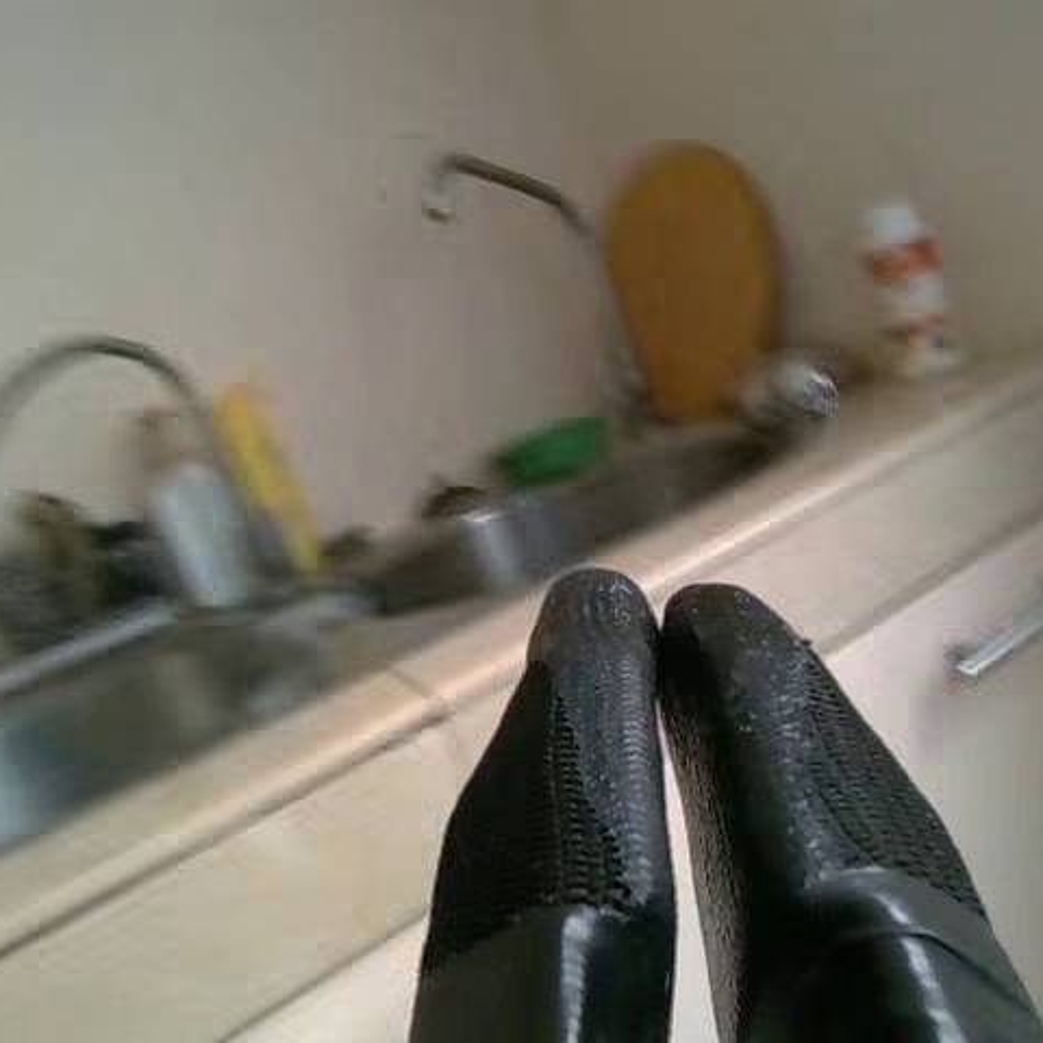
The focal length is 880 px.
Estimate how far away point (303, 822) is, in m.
0.360
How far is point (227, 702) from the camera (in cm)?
74.0
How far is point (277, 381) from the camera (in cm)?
89.3
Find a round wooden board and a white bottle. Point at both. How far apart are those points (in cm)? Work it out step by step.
Round wooden board: at (689, 244), depth ≈ 93.0 cm
White bottle: at (911, 303), depth ≈ 69.6 cm
Gap in the image plane ≈ 19.4 cm
Depth gap = 93.0 − 69.6 = 23.4 cm
Straight-line distance = √(gap in the image plane² + depth gap²) = √(19.4² + 23.4²) = 30.4 cm
